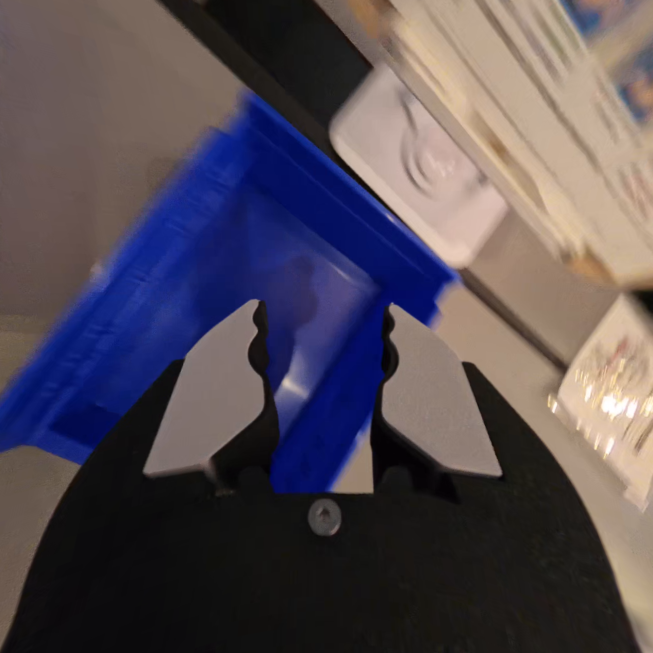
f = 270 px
What's the distance to pixel (465, 19) from the camera position?
[a] 0.31 m [b] 0.15 m [c] 0.64 m [d] 0.07 m
b
Estimate depth: pixel (62, 448).
[a] 0.21 m [b] 0.05 m [c] 0.10 m
a
Looking at this photo, what's the depth of pixel (131, 526)?
[a] 0.38 m [b] 0.19 m [c] 0.10 m [d] 0.05 m
d
Looking at this photo, what's the depth of pixel (649, 272)?
[a] 0.79 m [b] 0.21 m [c] 0.41 m [d] 0.11 m
b
In three-dimensional space, how far apart are pixel (465, 19) and pixel (62, 448)?
[a] 0.84 m [b] 0.39 m
b
Can you tell me which is farther away, pixel (347, 394) or pixel (396, 148)?
[a] pixel (347, 394) [b] pixel (396, 148)
b
